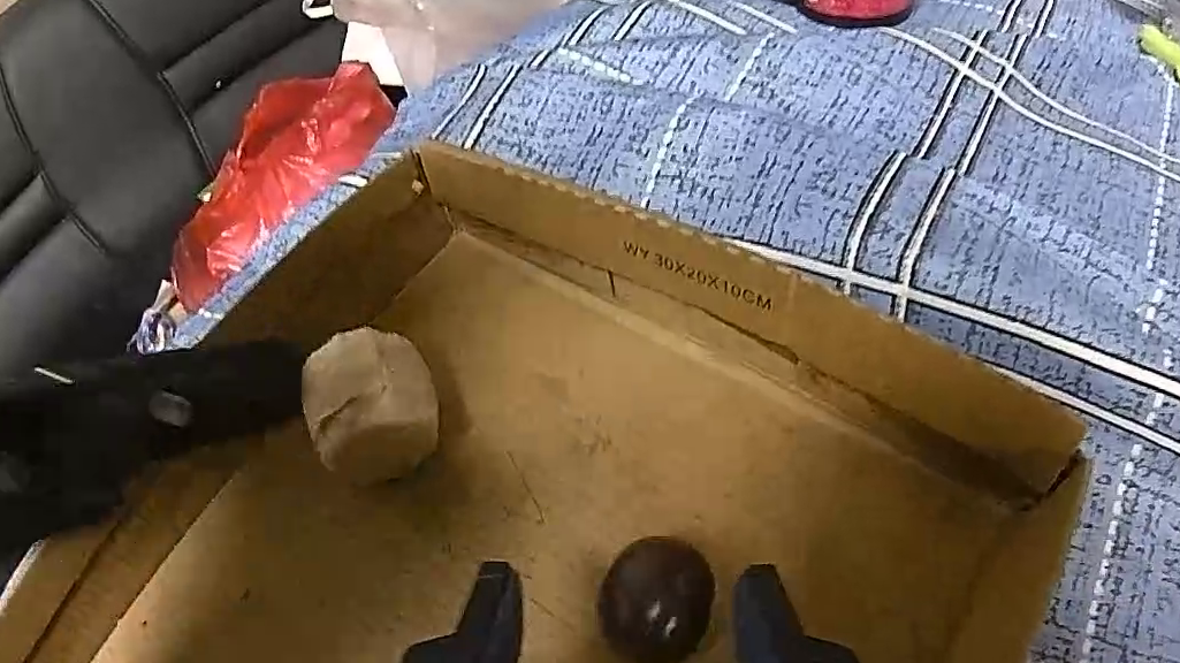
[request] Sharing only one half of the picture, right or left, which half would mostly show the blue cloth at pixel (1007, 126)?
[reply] Right.
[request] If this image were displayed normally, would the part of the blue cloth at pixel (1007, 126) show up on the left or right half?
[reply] Right.
